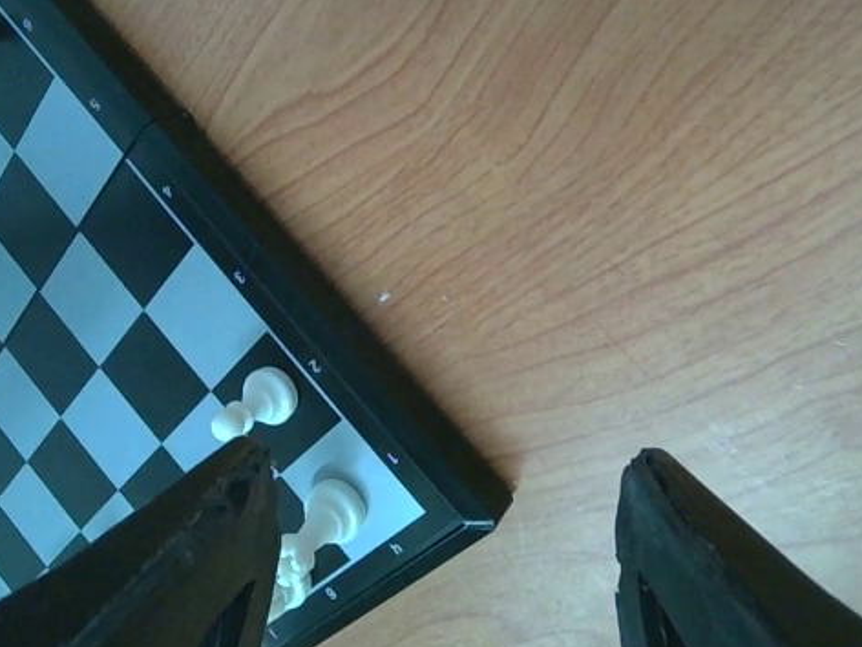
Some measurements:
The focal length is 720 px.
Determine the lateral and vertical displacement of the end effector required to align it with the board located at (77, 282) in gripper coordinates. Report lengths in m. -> Left: 0.117m, then down: 0.044m.
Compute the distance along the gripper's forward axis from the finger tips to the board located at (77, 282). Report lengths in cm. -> 11.6cm.
